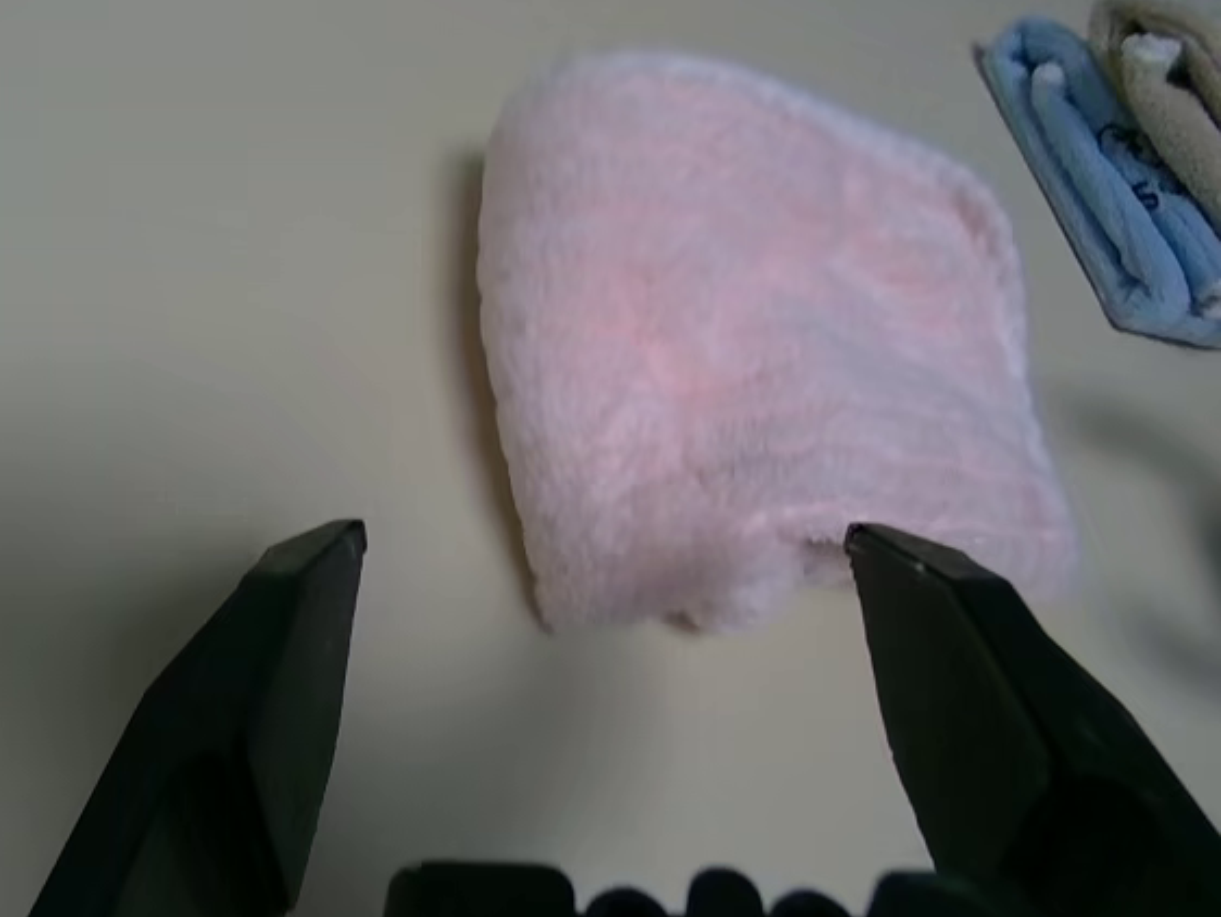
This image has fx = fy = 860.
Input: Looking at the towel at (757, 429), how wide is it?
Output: 11.7 cm.
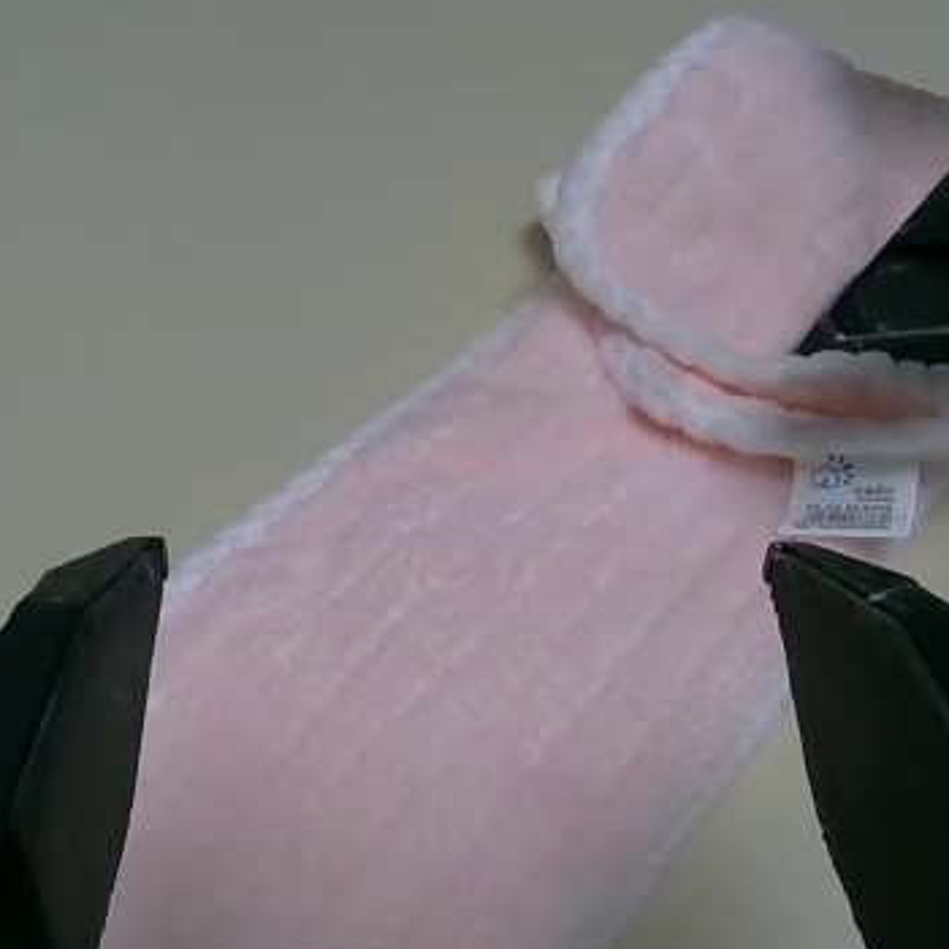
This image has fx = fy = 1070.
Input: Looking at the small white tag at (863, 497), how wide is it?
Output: 2.7 cm.
